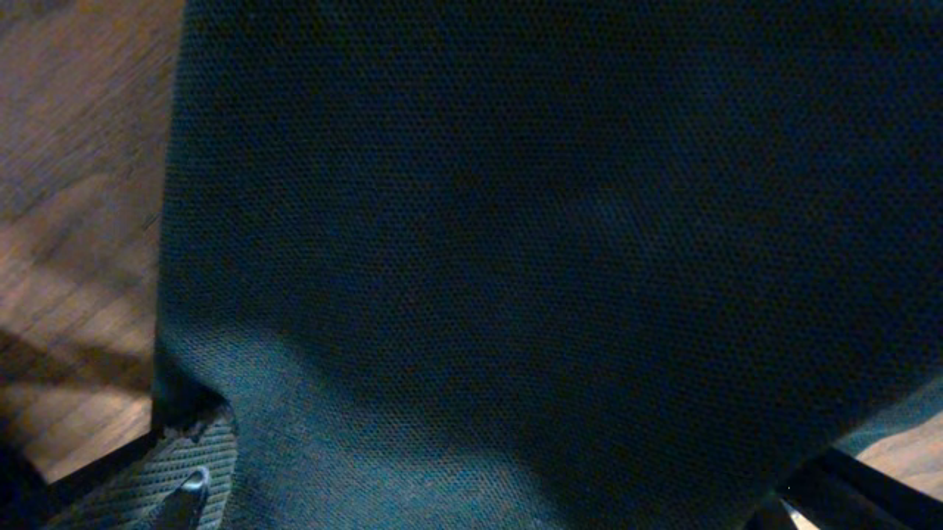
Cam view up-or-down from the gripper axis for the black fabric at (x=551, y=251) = up
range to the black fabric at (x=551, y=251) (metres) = 0.078
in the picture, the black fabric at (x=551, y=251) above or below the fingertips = above
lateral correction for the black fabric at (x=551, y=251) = right
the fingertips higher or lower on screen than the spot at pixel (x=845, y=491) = higher
